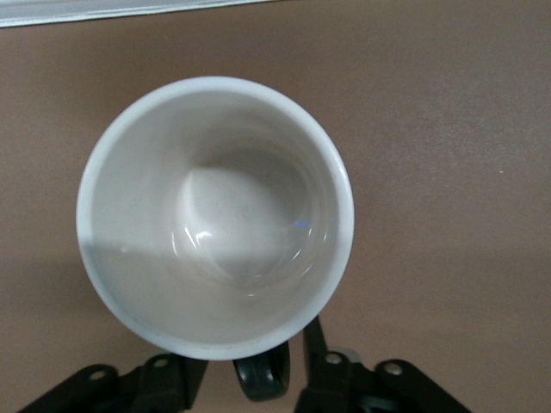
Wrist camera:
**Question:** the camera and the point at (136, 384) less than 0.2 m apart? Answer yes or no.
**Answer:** Yes.

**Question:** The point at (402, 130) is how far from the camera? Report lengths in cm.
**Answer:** Approximately 18.9 cm.

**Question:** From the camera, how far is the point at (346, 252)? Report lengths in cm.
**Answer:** Approximately 10.0 cm.

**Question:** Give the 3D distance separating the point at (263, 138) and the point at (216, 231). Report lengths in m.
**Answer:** Approximately 0.055 m.

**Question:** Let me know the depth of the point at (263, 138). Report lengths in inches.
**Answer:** Approximately 6.0 in.

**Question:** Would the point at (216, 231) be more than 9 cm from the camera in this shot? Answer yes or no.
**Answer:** Yes.

